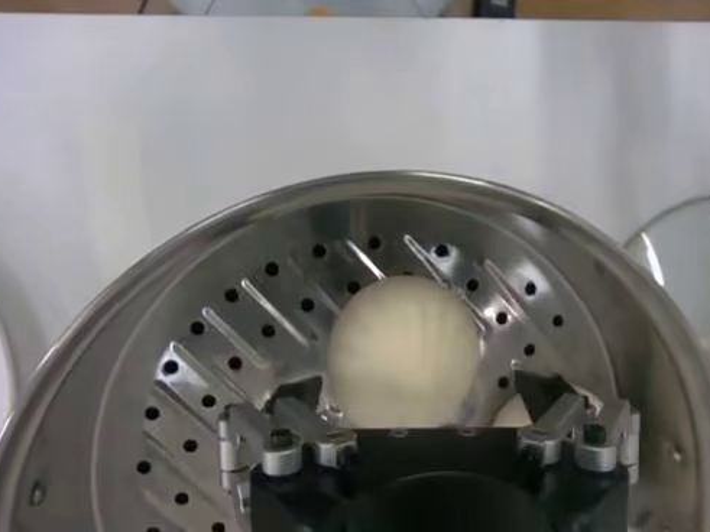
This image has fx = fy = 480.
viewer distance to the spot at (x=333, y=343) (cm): 25
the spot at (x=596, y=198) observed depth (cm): 41
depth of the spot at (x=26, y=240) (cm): 37
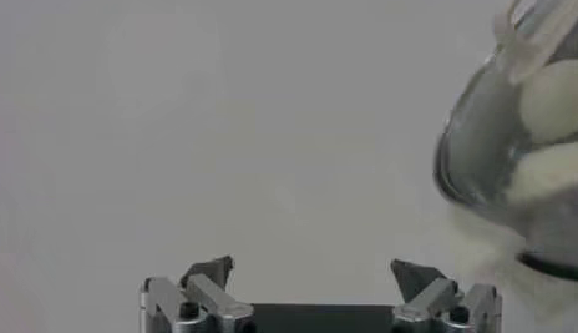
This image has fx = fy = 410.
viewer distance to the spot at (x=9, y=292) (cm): 61
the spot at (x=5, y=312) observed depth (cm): 62
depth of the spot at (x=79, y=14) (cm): 55
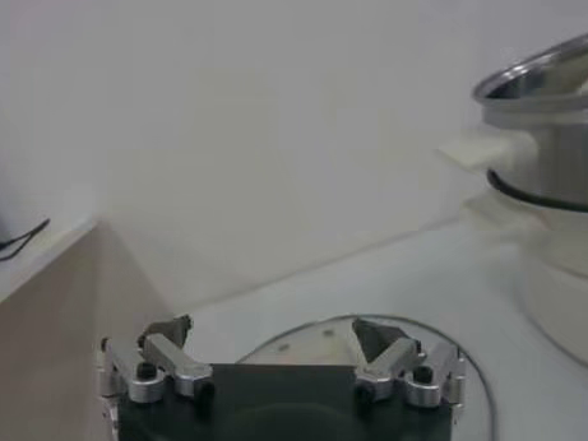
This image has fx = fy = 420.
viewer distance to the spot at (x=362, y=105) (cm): 59
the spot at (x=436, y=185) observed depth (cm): 63
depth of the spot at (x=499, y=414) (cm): 33
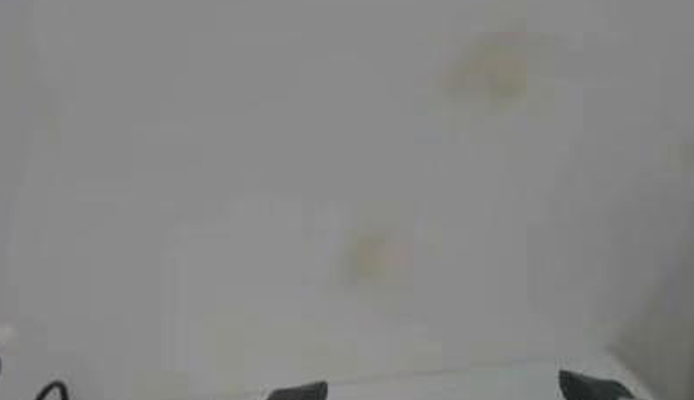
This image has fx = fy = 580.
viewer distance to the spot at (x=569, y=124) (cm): 59
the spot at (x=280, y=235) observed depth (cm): 62
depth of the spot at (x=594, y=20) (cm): 57
